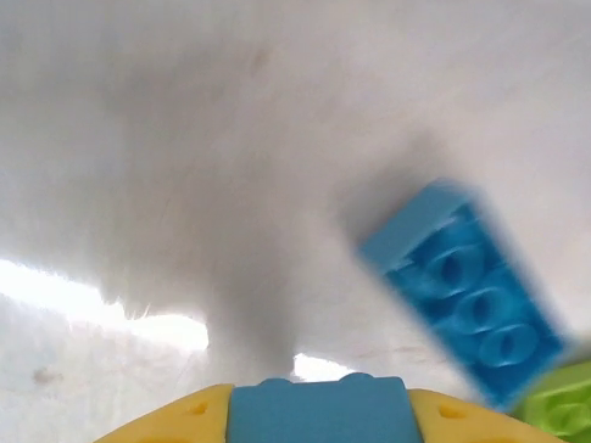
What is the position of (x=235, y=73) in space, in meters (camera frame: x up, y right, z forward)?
(0.037, -0.015, 0.120)

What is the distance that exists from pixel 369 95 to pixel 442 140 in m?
0.026

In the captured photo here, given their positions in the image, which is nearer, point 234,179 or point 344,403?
point 344,403

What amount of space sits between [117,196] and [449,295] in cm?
8.8

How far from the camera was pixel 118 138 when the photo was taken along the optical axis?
0.118 m

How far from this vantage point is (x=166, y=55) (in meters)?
0.116

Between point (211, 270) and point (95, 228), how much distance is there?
31 mm

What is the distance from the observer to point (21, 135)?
0.113 metres

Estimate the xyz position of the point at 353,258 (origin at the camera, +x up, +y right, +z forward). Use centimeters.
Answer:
(-1.1, 1.7, 14.0)

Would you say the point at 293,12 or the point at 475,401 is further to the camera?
the point at 475,401

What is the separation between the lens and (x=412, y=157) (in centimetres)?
13.6

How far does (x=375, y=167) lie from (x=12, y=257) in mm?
96

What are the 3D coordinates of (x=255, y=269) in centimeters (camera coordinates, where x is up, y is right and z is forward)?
(-1.3, -1.1, 13.3)

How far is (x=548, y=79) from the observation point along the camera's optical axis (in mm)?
140

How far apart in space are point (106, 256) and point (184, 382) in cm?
4.3

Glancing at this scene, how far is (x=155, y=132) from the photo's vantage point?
11.9 centimetres

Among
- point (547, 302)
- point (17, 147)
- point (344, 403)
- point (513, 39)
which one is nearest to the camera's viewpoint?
point (344, 403)

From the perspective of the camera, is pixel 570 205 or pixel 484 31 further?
pixel 570 205

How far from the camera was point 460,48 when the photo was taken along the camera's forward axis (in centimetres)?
13.2

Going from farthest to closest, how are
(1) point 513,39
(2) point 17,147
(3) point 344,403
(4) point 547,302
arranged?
(4) point 547,302, (1) point 513,39, (2) point 17,147, (3) point 344,403

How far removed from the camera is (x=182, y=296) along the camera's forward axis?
0.429 feet

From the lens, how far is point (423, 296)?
0.404 ft

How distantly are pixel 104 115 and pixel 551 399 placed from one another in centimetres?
16.6
